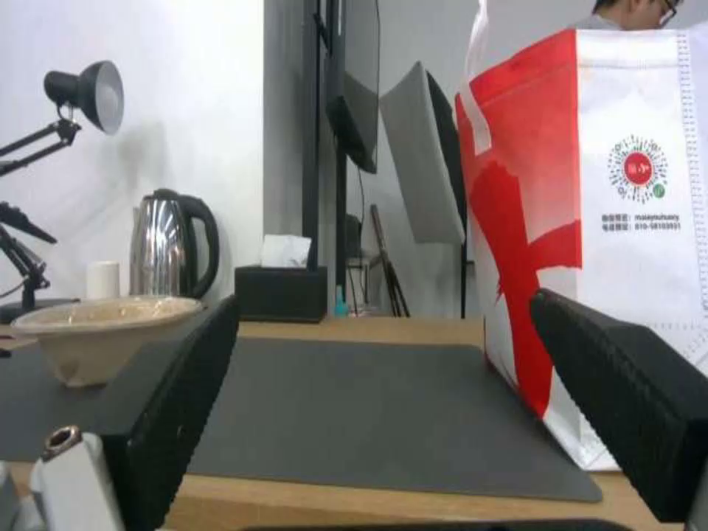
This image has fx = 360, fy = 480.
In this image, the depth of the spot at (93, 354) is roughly 16 inches.
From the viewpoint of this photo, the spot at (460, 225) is 73 inches away.
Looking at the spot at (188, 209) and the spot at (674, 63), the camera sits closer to the spot at (674, 63).
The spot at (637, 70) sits 12 inches from the camera.
